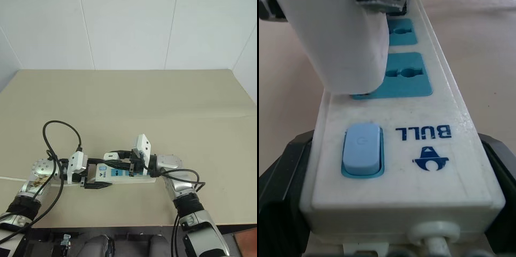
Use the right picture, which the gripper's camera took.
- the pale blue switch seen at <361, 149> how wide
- 11 millimetres.
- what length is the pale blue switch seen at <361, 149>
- 17 millimetres.
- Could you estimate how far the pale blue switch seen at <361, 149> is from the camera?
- 66 millimetres.
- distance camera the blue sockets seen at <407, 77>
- 92 millimetres.
